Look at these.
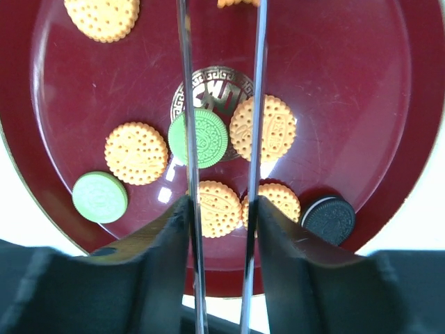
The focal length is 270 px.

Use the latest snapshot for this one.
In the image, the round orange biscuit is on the left.
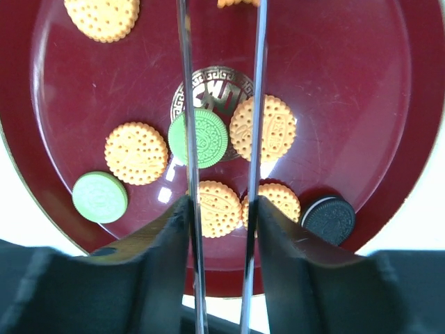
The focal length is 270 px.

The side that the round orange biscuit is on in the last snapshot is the left.
